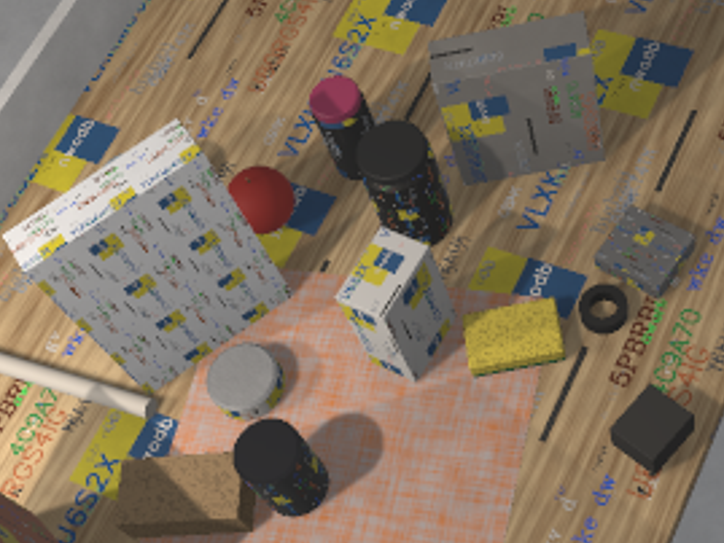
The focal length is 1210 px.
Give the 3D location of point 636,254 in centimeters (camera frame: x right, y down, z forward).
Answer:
(30.4, -2.0, 133.4)

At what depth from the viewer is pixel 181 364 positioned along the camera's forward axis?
142.5 cm

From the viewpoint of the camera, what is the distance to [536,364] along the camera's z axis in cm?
132.2

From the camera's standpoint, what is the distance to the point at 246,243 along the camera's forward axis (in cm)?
133.7

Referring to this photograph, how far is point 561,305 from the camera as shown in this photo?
1358 mm

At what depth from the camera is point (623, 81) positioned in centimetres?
148.7

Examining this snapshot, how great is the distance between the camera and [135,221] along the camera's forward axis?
1.222 m

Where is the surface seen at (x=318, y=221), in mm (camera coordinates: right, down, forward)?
(-52, -60, 1497)

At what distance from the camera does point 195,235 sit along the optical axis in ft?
4.209

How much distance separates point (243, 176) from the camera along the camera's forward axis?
4.803 feet

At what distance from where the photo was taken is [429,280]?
1.282 meters

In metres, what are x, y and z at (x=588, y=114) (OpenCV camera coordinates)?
(0.253, -0.175, 1.360)
